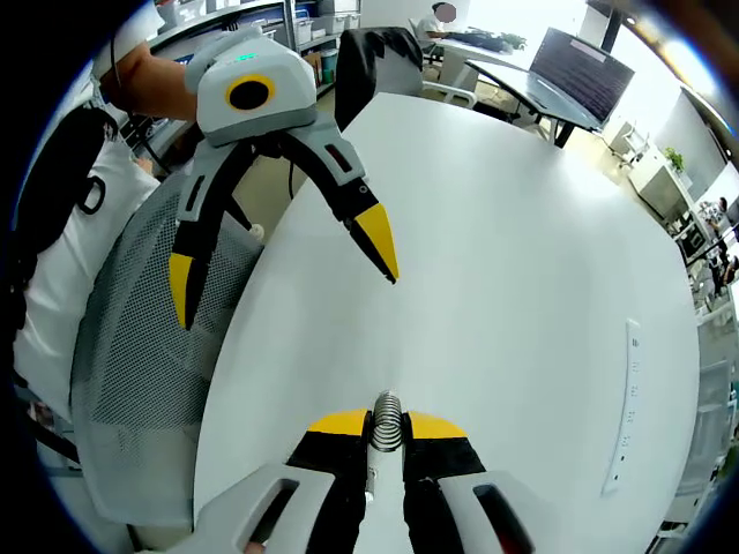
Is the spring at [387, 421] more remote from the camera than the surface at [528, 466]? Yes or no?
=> no
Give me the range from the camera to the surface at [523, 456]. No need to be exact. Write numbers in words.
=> one hundred ninety-five millimetres
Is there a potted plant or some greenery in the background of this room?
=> Yes, there is
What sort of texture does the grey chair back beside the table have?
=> A fine mesh
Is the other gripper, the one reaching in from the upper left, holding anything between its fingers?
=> No, its fingers are empty
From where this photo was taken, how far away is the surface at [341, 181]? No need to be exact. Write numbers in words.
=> one hundred thirty-seven millimetres
